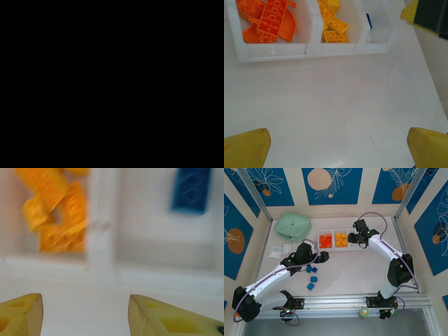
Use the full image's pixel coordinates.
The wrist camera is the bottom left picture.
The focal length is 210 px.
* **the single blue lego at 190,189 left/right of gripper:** right
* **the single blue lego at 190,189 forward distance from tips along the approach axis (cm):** 13
